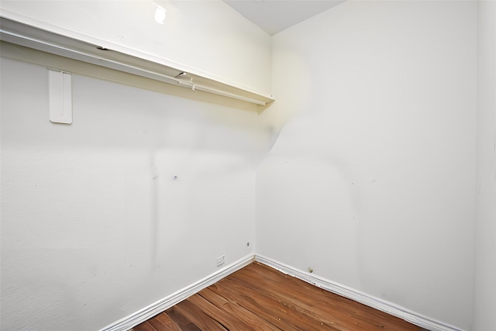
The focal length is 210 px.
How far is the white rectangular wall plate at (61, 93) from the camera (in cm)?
117.2
